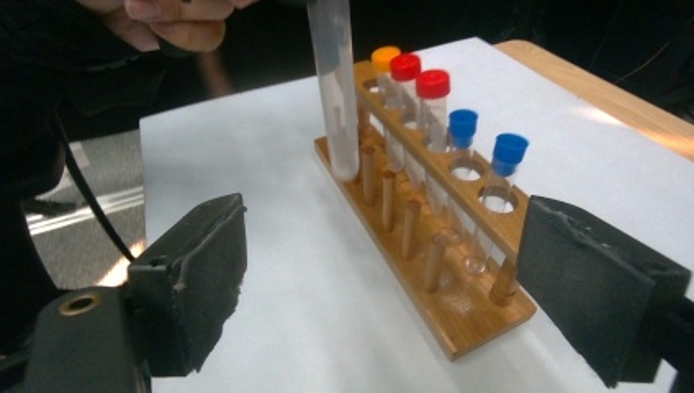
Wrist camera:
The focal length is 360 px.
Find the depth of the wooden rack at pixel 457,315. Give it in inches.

9.2 inches

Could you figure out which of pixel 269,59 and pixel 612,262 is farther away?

Pixel 269,59

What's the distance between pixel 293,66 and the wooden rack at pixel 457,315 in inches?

43.1 inches

